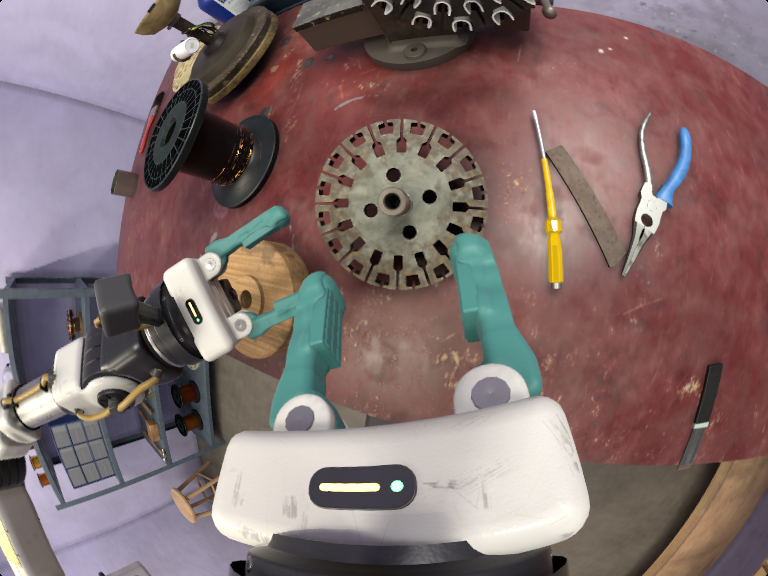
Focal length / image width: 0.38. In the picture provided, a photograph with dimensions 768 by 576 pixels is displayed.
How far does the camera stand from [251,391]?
144.5 centimetres

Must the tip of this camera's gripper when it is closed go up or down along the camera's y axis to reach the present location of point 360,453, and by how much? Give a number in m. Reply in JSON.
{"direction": "down", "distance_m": 0.034}

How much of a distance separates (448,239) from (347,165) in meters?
0.114

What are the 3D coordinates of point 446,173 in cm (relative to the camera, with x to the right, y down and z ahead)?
(5.5, -10.2, 23.8)

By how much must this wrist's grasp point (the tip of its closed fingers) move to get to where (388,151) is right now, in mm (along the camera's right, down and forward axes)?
(0, -117, 116)

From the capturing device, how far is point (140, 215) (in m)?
0.586

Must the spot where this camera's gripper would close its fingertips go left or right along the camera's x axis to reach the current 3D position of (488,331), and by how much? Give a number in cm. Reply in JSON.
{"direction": "right", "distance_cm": 2.5}

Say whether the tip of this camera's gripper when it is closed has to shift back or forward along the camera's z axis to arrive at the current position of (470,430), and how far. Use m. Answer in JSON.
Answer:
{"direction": "back", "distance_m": 0.081}

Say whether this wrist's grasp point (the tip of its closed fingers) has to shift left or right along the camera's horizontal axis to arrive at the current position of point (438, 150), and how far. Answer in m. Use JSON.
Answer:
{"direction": "right", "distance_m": 0.044}

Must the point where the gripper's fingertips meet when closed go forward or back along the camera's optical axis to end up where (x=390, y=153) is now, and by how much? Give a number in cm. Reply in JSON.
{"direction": "forward", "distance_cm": 11.6}

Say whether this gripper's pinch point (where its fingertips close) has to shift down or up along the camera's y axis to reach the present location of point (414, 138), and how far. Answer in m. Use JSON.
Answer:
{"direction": "up", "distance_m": 0.128}

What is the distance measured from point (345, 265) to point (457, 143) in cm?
15.4

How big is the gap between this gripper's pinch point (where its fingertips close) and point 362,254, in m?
0.149

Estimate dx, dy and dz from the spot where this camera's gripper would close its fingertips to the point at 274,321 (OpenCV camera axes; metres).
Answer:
(-0.084, 0.030, 0.077)

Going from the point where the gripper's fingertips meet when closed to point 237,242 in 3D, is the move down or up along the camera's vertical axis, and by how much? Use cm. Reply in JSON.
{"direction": "up", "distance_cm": 2.8}

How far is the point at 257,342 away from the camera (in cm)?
32.5

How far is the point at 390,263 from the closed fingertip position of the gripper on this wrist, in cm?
14.5

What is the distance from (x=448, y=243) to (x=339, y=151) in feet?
0.432

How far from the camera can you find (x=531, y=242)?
245 mm

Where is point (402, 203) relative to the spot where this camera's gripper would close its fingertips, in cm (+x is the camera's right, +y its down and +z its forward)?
(0.7, -4.7, 5.2)
